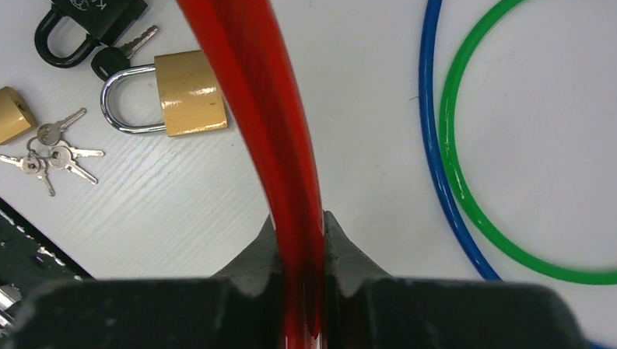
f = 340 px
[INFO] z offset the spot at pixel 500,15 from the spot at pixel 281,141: 23 cm
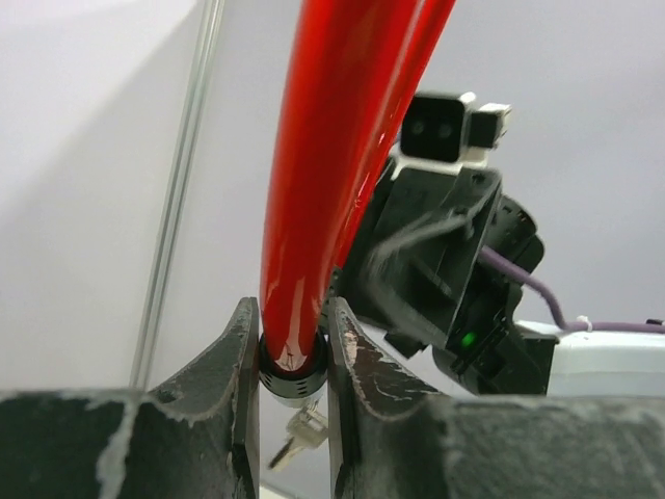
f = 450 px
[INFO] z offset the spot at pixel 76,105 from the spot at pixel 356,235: 42 cm
